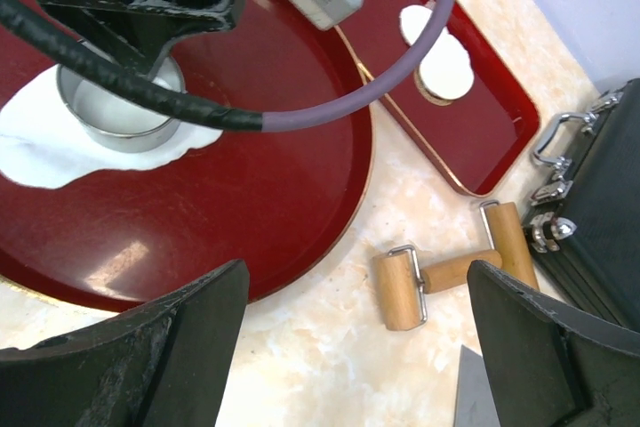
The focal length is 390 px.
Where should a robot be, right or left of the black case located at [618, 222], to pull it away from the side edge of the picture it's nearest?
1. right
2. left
2. left

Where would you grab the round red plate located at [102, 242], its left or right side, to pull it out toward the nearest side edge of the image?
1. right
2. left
2. left

